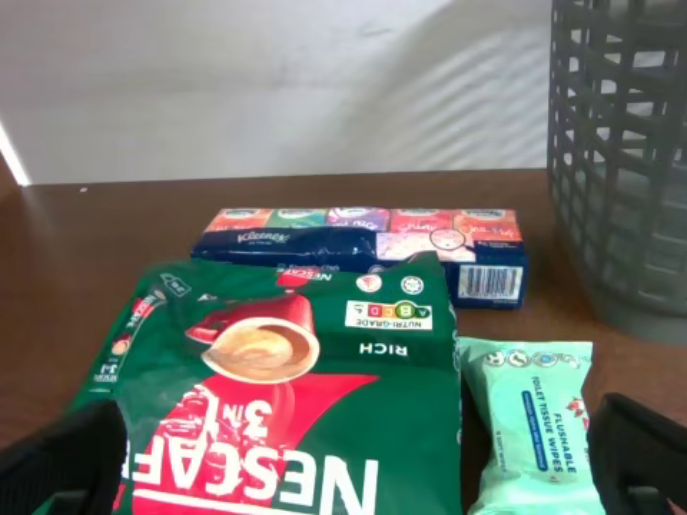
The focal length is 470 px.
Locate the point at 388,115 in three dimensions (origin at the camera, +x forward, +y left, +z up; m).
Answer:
(0.571, -0.056, 0.176)

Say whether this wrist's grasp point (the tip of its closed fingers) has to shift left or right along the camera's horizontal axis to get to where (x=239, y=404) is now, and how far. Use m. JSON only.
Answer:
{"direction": "left", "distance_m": 0.050}

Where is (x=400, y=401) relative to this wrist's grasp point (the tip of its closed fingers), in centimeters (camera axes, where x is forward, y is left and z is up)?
(11.5, -2.2, -3.2)

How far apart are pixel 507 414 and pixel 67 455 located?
21.5 centimetres

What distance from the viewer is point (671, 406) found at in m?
0.268

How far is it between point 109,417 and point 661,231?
0.288 metres

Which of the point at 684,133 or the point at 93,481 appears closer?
the point at 93,481

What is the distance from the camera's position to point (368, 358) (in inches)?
9.10

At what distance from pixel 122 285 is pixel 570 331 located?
389 mm

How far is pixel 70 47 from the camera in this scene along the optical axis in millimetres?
580

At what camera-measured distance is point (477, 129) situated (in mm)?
565

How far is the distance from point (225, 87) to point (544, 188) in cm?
40.4

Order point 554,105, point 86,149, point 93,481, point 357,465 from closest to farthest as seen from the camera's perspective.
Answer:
1. point 93,481
2. point 357,465
3. point 554,105
4. point 86,149

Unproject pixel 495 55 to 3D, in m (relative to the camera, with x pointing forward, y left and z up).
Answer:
(0.517, -0.173, 0.230)

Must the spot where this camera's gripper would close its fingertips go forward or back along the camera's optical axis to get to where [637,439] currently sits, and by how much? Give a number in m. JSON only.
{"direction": "back", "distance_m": 0.018}

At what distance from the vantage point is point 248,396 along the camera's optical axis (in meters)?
0.212

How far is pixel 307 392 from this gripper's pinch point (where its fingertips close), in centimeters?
12.4

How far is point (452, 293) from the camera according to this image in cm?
35.5

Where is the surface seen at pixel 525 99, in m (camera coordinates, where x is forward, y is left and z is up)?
(0.538, -0.216, 0.187)

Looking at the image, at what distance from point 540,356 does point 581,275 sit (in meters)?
0.131

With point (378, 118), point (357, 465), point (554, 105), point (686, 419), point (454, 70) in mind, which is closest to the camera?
point (357, 465)

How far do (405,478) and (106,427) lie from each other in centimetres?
13.3

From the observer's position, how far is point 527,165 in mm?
581

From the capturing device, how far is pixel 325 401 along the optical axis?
0.211m

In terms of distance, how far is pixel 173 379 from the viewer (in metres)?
0.221

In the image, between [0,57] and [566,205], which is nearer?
[566,205]

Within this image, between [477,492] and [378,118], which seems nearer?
[477,492]
